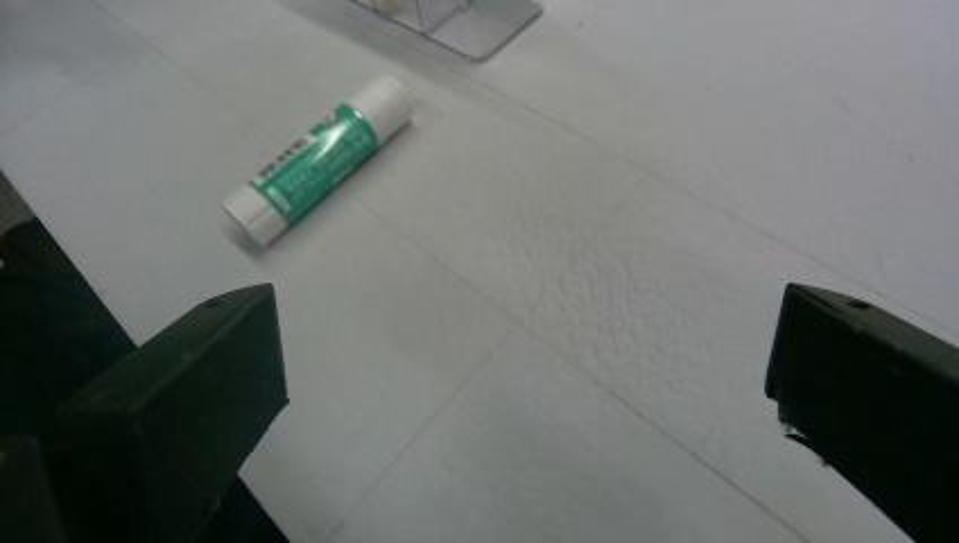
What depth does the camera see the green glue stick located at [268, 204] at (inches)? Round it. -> Around 8 inches.
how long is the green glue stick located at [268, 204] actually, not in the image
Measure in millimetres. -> Around 95 millimetres long.
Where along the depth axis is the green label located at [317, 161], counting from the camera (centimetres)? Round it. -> Somewhere near 21 centimetres.
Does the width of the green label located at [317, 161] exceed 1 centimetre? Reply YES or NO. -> YES
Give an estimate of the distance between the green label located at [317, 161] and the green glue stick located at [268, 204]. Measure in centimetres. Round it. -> About 3 centimetres.
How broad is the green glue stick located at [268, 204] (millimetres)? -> I'd estimate 24 millimetres.
